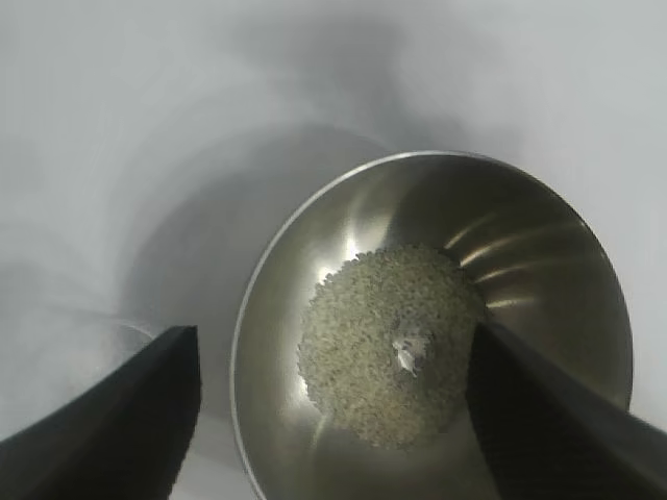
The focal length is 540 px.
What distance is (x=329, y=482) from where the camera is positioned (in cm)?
30.3

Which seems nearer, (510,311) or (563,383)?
(563,383)

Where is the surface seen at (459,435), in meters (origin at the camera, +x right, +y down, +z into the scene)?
(0.076, 0.128, 0.347)

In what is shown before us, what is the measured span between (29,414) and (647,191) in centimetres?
44.6

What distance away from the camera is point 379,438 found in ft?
1.109

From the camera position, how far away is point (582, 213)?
1.308 ft

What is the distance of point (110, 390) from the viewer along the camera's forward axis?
0.297 feet

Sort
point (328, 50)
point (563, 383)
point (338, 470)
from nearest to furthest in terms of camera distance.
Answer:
1. point (563, 383)
2. point (338, 470)
3. point (328, 50)

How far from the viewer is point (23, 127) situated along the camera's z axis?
0.326m

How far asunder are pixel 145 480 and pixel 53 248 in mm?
270

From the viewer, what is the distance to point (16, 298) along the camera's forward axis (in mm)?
315

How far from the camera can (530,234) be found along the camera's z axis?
1.029 ft

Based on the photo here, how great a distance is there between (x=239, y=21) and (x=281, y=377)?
235mm

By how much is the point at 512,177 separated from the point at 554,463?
230 millimetres

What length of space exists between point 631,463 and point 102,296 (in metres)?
0.313

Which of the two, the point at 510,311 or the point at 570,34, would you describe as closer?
the point at 510,311

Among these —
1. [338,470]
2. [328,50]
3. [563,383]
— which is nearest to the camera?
[563,383]

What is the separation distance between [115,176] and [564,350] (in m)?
0.287

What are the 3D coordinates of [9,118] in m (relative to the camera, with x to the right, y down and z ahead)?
(-0.197, -0.071, 0.325)

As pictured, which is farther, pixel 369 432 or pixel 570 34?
pixel 570 34

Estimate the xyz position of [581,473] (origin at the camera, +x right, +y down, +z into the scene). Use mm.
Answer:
(33, 32, 74)

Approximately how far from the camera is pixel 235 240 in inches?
13.56

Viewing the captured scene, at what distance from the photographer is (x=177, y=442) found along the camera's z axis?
0.108 m
